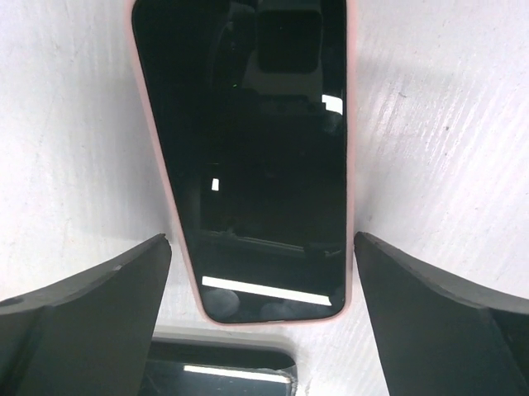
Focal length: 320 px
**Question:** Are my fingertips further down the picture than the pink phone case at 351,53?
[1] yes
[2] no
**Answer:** [1]

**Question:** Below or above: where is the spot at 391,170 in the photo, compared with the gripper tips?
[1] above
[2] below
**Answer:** [1]

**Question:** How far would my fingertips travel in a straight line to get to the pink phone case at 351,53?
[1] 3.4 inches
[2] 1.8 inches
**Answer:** [1]

